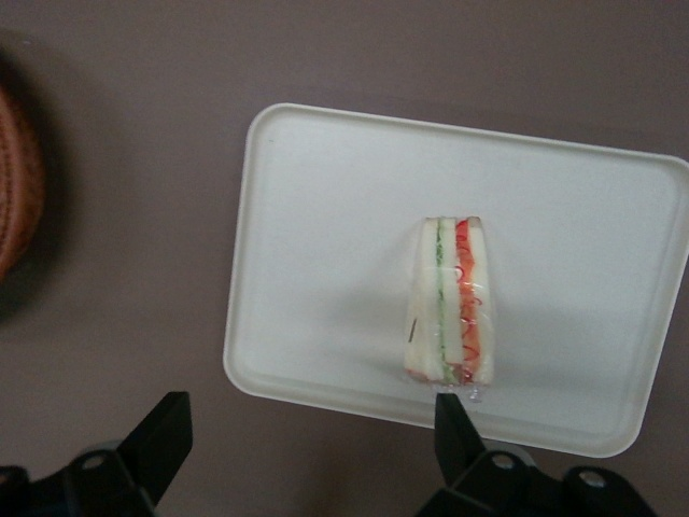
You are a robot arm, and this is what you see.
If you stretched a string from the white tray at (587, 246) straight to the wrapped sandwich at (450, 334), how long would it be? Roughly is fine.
14 cm
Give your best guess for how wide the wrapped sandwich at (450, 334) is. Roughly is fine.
7 cm
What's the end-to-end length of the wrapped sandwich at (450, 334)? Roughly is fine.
14 cm
